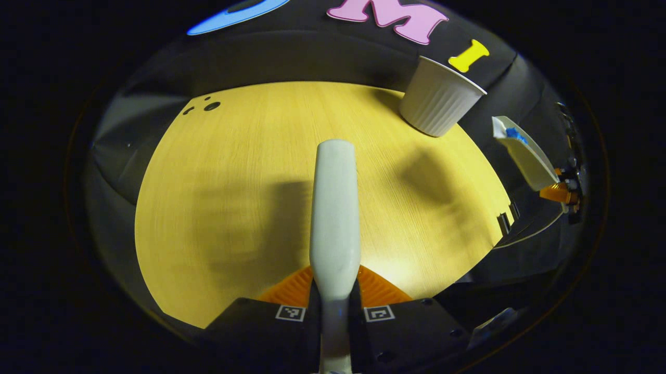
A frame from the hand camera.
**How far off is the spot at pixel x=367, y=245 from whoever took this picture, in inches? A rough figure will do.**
9 in

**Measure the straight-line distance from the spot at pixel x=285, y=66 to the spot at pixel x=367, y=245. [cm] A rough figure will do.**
60 cm

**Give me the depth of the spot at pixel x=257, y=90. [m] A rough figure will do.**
0.40 m

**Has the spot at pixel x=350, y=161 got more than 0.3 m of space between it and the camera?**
no

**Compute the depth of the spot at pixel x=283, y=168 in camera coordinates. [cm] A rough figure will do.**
28 cm

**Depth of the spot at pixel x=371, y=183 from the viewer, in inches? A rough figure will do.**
12 in

